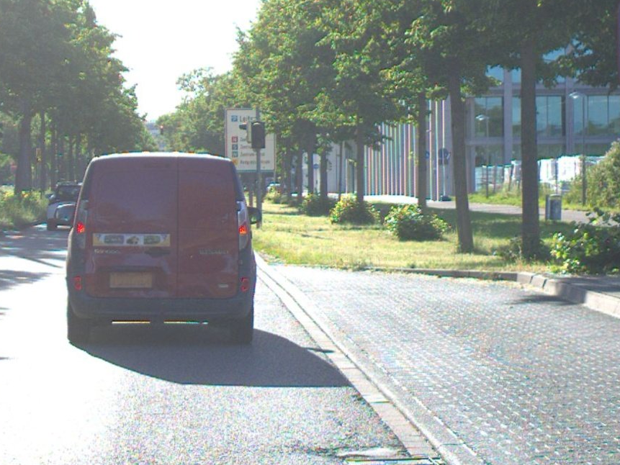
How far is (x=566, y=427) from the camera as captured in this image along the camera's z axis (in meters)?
15.1

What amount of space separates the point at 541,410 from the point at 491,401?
2.24 feet

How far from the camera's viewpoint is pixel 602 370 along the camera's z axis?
61.8 feet

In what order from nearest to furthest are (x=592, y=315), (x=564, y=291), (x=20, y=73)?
(x=592, y=315)
(x=564, y=291)
(x=20, y=73)

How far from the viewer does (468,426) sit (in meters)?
15.6

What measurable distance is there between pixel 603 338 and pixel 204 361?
397cm

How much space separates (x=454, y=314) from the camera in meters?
26.3

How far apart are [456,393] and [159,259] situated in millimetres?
5126

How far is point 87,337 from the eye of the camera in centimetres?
2287

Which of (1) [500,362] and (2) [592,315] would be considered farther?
(2) [592,315]

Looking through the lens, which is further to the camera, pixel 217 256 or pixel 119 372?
pixel 217 256

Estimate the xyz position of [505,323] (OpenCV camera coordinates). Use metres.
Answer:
(1.96, 0.91, 24.83)

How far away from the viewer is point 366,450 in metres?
14.4

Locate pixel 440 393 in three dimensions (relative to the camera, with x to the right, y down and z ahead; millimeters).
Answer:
(919, 1128, 17497)

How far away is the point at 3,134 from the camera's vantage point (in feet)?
224

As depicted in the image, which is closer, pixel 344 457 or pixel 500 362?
pixel 344 457

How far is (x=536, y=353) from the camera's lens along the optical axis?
2084 centimetres

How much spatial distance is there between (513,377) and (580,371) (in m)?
0.61

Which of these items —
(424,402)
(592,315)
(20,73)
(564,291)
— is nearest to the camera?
(424,402)

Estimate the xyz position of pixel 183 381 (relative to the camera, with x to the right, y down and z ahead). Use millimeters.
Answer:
(-956, 1120, 18693)

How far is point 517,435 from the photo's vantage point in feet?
48.1

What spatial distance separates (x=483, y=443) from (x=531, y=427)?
798 millimetres

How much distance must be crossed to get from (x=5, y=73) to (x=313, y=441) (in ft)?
195
